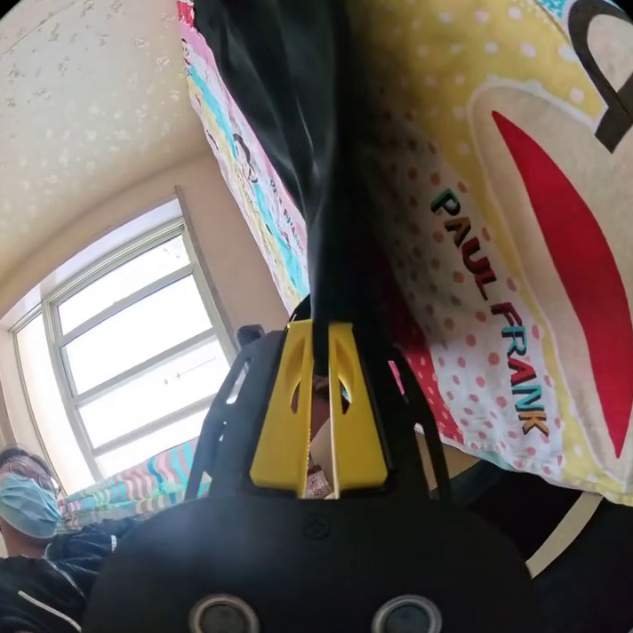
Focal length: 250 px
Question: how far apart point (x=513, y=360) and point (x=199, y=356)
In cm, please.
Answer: They're about 148.4 cm apart.

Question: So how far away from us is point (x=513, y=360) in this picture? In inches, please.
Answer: Roughly 4.1 in from the viewpoint.

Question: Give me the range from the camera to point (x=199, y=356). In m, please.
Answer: Estimated at 1.346 m.

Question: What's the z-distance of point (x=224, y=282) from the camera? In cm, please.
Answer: I'd estimate 122.9 cm.

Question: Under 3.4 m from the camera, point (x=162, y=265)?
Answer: yes

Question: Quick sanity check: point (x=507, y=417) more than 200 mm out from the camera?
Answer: no

